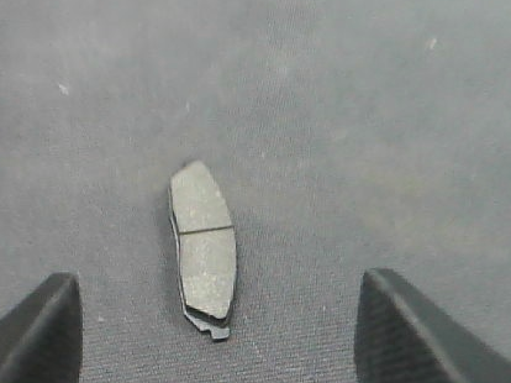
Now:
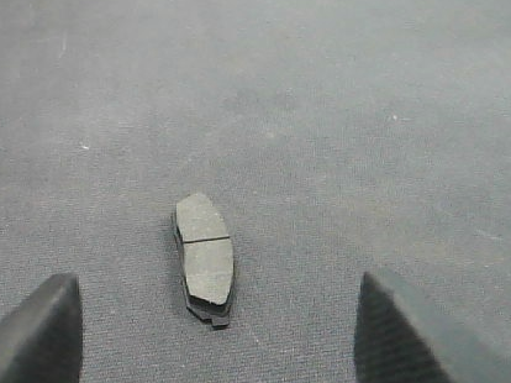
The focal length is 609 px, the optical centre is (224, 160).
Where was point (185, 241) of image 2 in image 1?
[182, 232]
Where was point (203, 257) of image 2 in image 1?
[201, 254]
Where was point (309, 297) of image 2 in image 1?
[319, 299]
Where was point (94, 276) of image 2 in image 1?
[79, 271]
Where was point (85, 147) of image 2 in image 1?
[64, 88]
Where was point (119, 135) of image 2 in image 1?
[104, 69]
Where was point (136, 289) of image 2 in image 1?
[127, 289]
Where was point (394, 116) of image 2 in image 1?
[432, 41]
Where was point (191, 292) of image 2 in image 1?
[189, 301]
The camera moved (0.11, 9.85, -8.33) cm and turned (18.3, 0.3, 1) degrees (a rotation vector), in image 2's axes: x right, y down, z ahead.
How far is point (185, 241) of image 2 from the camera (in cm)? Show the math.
Match in image 1: (182, 232)
Lens distortion: small
With the camera's turn undone = (182, 232) rotated by (-18.3, -0.3, -1) degrees = (178, 445)
Disparity in y = 445 − 241 = 204 px
Pixels from centre = 445 − 160 = 285 px
Depth = (focal length × move down − pixels from centre × move ahead) ÷ disparity = (609 × 9.85 − 285 × (-8.33)) ÷ 204 = (5998.65 − (-2374.05)) ÷ 204 = 8372.7 ÷ 204 = 41.0 cm
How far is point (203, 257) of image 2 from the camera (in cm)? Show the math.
Match in image 1: (201, 254)
Lens distortion: small
With the camera's turn undone = (201, 254) rotated by (-18.3, -0.3, -1) degrees = (199, 472)
Disparity in y = 472 − 257 = 215 px
Pixels from centre = 472 − 160 = 312 px
Depth = (focal length × move down − pixels from centre × move ahead) ÷ disparity = (609 × 9.85 − 312 × (-8.33)) ÷ 215 = (5998.65 − (-2598.96)) ÷ 215 = 8597.61 ÷ 215 = 40.0 cm
